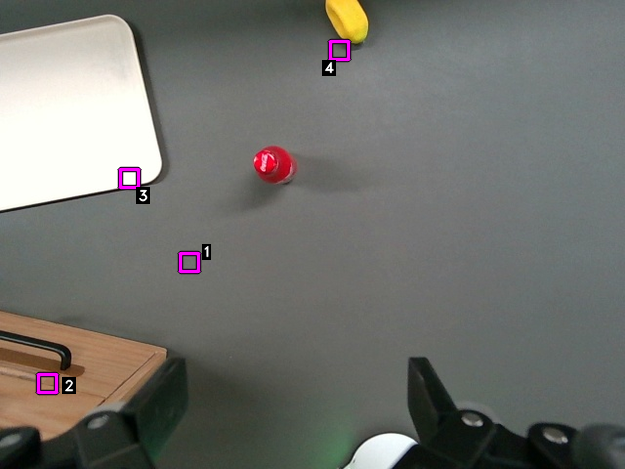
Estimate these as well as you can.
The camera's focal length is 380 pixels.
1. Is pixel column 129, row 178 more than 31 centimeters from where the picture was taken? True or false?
True
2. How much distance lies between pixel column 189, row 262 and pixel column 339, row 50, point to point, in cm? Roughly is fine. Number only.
43
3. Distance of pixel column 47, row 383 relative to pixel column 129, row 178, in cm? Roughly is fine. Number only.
33
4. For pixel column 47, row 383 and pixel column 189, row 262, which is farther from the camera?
pixel column 189, row 262
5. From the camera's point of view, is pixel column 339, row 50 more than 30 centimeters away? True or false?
True
